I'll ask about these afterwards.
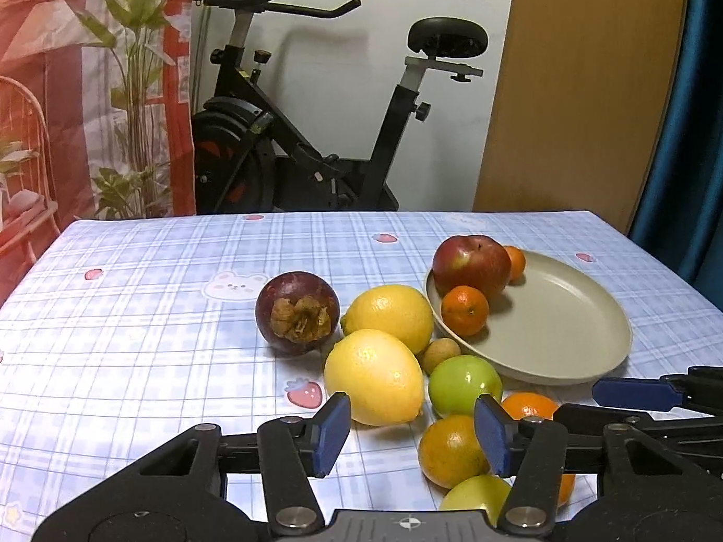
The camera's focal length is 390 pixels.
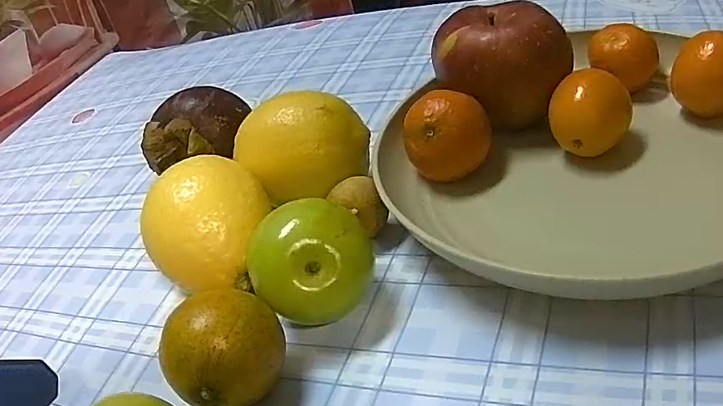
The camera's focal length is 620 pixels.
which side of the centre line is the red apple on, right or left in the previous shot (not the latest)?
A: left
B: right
B
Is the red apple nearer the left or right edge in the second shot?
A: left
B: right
B
